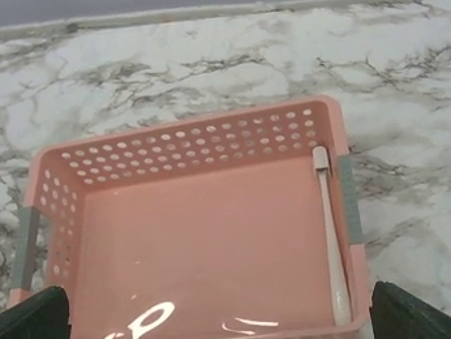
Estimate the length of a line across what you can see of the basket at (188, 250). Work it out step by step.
True size ≈ 29.4 cm
Opposite edges: (15, 267), (358, 216)
Apparent size = √((358 − 15)² + (267 − 216)²) = 347 px
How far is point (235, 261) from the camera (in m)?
0.489
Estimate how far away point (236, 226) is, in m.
0.504
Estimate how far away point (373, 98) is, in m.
0.533
